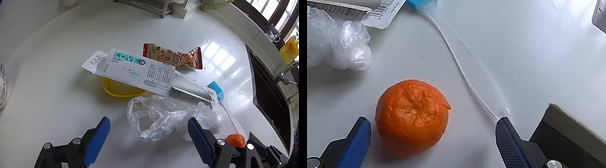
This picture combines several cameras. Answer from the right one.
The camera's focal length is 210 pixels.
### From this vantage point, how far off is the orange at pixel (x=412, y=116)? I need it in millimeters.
111mm

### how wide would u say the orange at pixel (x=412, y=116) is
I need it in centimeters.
4.4cm

